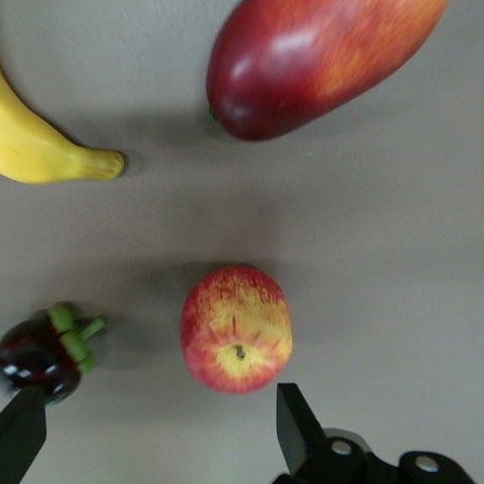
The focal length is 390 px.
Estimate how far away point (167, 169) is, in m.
0.24
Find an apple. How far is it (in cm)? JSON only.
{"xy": [235, 322], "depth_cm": 21.7}
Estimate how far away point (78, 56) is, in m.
0.21
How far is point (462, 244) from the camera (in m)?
0.26
